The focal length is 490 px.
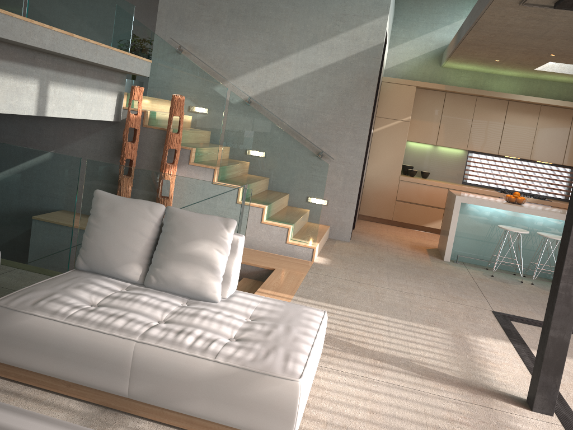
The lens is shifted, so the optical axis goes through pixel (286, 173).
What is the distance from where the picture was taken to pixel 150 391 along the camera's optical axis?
227cm

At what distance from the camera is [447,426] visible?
2687mm

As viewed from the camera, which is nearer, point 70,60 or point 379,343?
point 379,343

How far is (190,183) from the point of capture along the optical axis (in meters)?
3.64

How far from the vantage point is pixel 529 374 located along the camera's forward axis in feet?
11.5

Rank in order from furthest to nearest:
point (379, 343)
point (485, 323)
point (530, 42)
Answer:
point (530, 42)
point (485, 323)
point (379, 343)

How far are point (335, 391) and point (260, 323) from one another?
2.14 ft

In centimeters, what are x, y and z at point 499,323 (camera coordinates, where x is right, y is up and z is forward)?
(194, -136, 450)

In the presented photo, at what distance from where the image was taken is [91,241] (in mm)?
3005

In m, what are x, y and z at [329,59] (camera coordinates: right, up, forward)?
(0.60, 1.56, 6.80)

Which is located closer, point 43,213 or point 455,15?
point 43,213

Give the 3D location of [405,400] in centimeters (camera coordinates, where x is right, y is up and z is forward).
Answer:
(70, -132, 289)

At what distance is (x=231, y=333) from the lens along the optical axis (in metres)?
2.52

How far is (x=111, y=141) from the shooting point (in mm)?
5978

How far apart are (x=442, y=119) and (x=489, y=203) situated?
259 centimetres

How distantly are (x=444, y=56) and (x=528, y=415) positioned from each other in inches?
272

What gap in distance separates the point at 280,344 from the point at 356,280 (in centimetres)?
283

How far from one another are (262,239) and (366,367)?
2.64 m

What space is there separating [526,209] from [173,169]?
14.8 ft

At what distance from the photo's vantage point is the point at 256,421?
217 cm

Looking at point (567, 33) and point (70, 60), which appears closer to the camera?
point (70, 60)

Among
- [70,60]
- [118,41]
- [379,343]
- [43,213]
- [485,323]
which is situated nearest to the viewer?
[379,343]

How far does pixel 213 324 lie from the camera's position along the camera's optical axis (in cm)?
255
